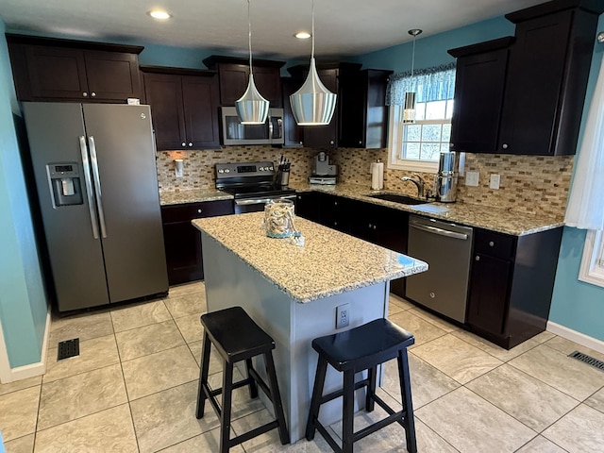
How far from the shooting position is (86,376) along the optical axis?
7.84 ft

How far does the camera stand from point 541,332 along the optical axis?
2867mm

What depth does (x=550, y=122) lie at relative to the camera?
2406mm

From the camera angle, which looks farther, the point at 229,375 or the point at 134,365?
the point at 134,365

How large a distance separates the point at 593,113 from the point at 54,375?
392cm

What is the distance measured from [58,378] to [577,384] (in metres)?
3.29

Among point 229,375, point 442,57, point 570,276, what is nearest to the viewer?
point 229,375

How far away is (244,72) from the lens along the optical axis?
395 centimetres

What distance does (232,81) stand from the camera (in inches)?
155

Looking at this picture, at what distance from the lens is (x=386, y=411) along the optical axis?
200cm

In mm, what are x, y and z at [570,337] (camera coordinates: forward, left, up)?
(2754, -2023, -835)

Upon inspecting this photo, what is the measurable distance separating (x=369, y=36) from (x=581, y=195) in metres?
2.25

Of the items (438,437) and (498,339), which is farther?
(498,339)

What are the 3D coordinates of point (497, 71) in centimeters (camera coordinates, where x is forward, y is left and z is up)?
(264, -142, 112)

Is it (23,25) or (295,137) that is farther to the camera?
(295,137)

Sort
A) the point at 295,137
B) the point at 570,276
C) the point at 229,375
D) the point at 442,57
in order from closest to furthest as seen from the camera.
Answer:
the point at 229,375
the point at 570,276
the point at 442,57
the point at 295,137

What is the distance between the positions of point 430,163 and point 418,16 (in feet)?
4.45

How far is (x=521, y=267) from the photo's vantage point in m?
2.52

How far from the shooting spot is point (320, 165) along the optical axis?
4805 millimetres

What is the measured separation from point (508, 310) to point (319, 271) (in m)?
1.65

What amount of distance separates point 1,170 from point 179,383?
1654 millimetres

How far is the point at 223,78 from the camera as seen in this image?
3895 mm

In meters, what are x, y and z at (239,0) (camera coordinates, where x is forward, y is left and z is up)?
(2.47, 0.42, 1.53)
